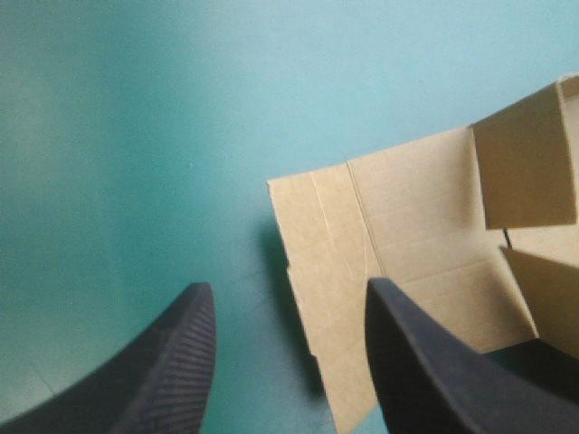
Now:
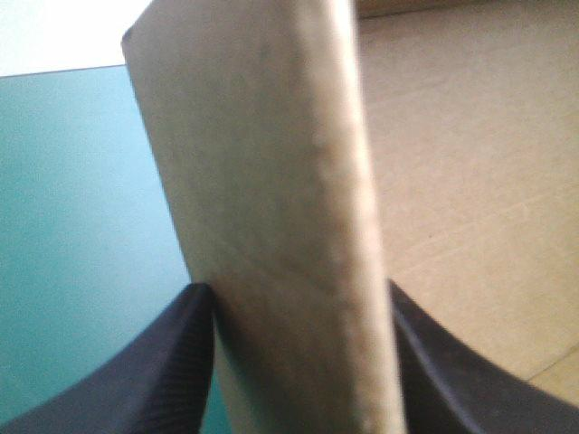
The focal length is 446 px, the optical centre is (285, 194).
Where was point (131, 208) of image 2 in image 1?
[427, 27]
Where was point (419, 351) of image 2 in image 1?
on the gripper
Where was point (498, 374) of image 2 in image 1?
on the gripper
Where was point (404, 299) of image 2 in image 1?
on the gripper
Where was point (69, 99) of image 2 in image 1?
out of view
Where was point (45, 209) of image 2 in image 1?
[360, 18]
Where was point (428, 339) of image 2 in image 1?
on the gripper
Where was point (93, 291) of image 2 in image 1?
[400, 89]
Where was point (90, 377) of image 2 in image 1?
on the gripper
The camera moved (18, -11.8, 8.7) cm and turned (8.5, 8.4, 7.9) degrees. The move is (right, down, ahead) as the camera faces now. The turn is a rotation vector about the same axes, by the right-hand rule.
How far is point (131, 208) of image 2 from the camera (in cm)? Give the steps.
In image 1: (427, 27)
Lens distortion: small
Without the rotation = (427, 27) rotated by (-8.5, -8.4, -7.9) degrees = (335, 91)
Disparity in x = 335 - 131 = 204 px
Pixels from centre = 335 - 285 = 50 px
Depth = (focal length * move right - pixels from centre * move ahead) / disparity = (446 * 18 - 50 * 8.7) / 204 = (8028 - 435) / 204 = 7593 / 204 = 37.2 cm
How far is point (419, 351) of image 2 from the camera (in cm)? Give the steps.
In image 1: it moves with the camera, so can't triangulate
Estimated depth ~ 8.1 cm
